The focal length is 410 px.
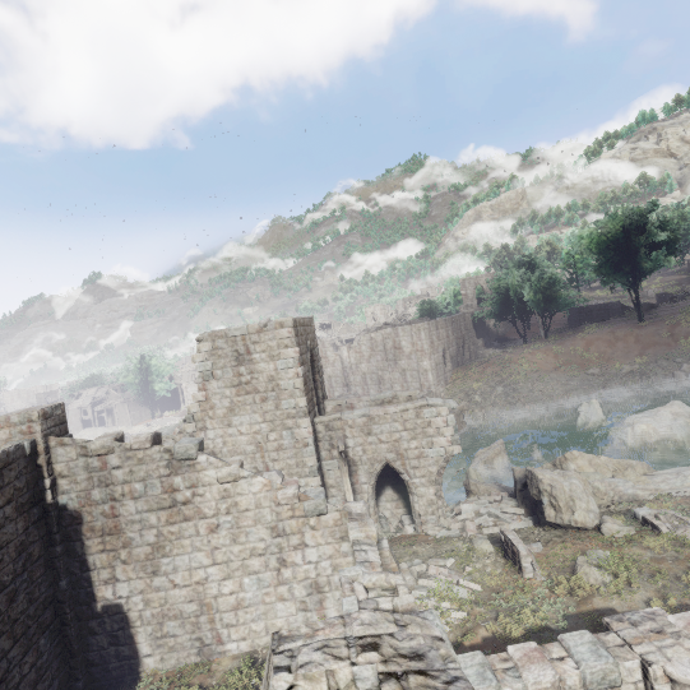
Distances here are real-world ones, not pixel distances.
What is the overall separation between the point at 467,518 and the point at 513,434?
1853cm

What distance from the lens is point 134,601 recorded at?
479 inches

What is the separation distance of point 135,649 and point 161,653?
77cm

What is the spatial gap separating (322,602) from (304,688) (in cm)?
1074

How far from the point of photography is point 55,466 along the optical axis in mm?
11894

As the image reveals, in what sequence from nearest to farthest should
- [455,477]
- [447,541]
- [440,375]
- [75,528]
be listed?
[75,528], [447,541], [455,477], [440,375]

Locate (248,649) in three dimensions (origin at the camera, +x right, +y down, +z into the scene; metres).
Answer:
(-2.96, 9.17, 12.49)

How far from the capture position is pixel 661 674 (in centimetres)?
803

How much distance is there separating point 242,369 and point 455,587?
1074 centimetres

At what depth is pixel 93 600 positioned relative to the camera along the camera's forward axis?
39.6ft

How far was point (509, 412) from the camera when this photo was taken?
38.0 m

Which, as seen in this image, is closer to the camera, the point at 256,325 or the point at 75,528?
the point at 75,528

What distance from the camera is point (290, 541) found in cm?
1253

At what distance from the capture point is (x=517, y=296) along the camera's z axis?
53.4m

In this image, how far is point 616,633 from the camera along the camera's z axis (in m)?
8.85

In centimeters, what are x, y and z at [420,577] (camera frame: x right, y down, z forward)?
(240, 758, 1379)

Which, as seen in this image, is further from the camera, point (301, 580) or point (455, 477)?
point (455, 477)

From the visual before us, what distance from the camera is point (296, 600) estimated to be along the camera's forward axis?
1259cm

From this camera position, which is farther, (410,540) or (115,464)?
(410,540)

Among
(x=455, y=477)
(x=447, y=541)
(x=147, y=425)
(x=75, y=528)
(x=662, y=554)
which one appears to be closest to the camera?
(x=75, y=528)

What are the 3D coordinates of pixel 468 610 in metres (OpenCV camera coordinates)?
(3.52, 7.64, 12.29)

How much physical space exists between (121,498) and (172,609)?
3.66m

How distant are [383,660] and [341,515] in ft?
31.9
